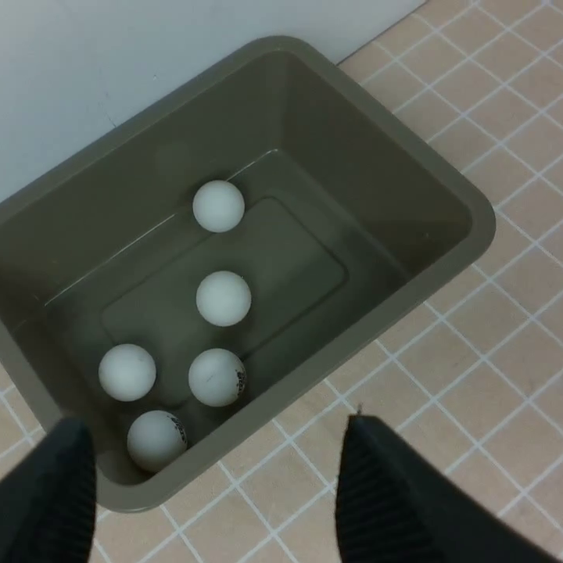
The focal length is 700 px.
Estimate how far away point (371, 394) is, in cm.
49.3
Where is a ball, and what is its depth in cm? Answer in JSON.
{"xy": [125, 364], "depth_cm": 47.7}
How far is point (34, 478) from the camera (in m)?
0.091
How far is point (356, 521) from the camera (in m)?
0.107
